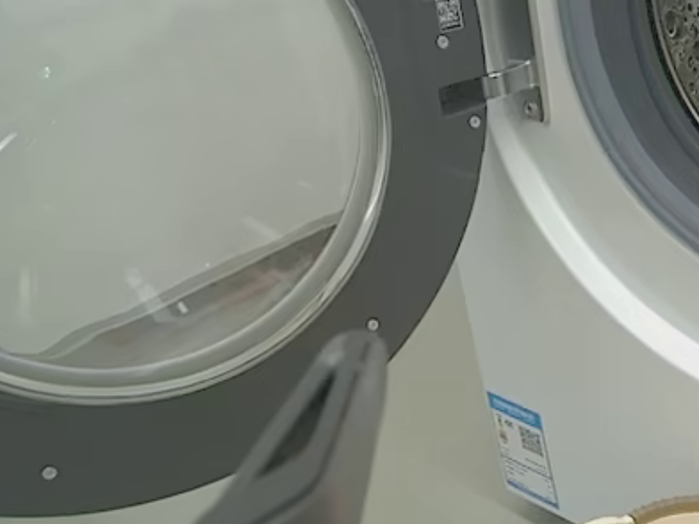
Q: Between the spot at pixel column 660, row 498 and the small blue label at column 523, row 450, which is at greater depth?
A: small blue label at column 523, row 450
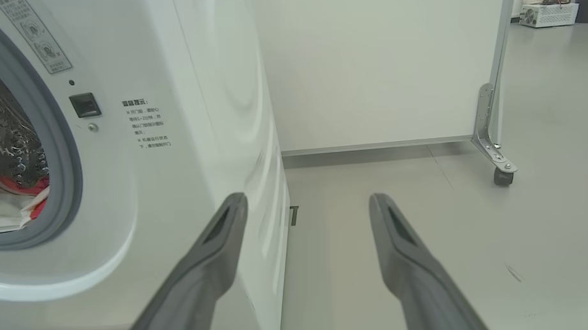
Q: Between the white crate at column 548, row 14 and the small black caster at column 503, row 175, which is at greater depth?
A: white crate
